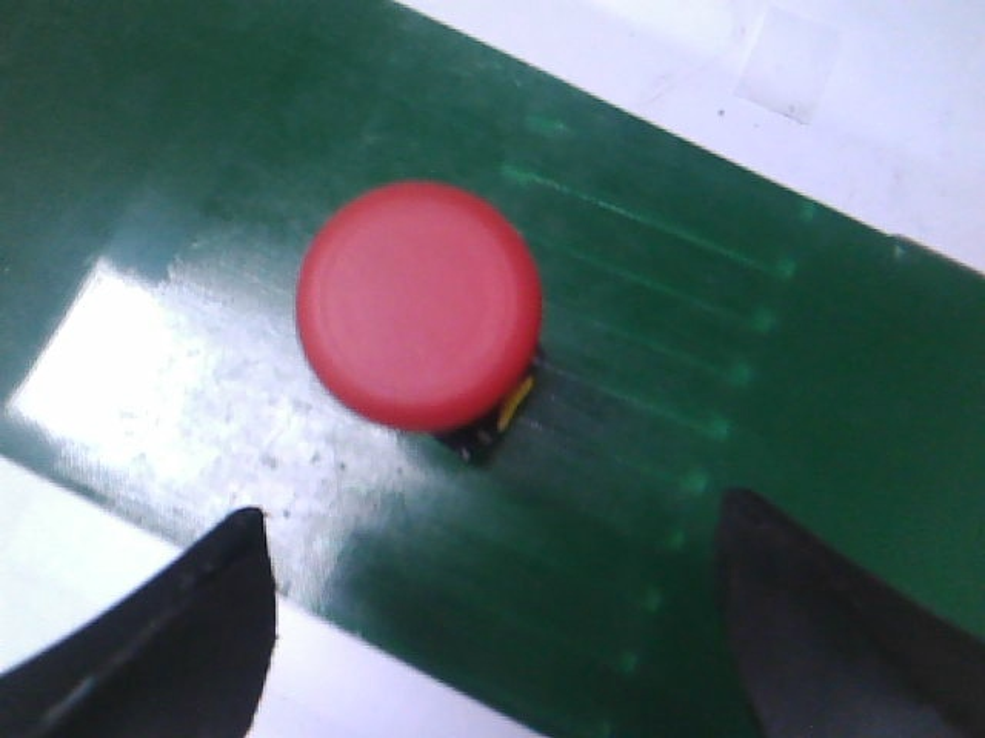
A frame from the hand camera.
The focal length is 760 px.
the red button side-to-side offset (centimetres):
1.3 to the left
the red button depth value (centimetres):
11.2
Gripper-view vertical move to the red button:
up
